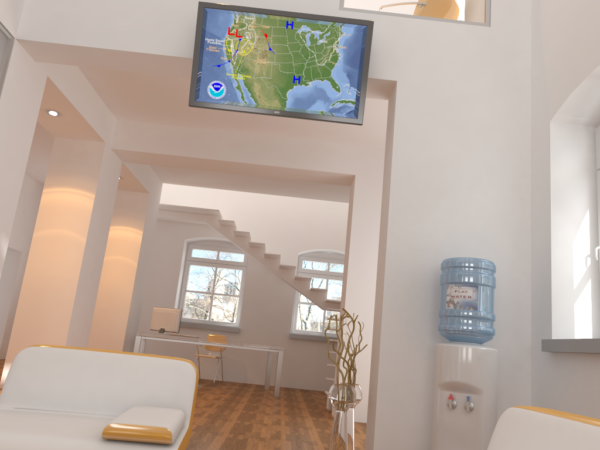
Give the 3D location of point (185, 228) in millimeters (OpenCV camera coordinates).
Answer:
(-2306, 77, 10460)

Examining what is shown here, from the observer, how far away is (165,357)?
107 inches

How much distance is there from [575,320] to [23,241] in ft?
31.3

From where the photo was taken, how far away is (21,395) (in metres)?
2.50

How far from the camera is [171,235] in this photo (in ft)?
34.2

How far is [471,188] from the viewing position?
162 inches

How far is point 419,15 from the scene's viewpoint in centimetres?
446

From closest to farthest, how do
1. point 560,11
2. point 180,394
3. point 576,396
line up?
point 180,394
point 576,396
point 560,11

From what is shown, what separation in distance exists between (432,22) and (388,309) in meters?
2.47

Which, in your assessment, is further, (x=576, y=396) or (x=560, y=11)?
(x=560, y=11)

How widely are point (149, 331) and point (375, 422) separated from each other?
7.20m

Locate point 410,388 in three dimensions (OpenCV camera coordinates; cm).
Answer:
(80, 118, 375)

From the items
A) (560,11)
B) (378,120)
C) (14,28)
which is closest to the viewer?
(560,11)

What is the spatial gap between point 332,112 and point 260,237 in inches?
257

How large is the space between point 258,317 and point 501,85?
22.9ft

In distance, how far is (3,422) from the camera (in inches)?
84.5

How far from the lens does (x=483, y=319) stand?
3.46 metres

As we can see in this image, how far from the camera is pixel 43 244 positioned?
6.14 meters

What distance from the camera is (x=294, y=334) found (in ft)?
32.8

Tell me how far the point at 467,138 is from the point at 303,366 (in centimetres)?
680

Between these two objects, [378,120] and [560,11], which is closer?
[560,11]

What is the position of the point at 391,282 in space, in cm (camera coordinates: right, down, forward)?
(69, 43, 392)

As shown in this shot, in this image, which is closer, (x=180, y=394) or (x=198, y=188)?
(x=180, y=394)
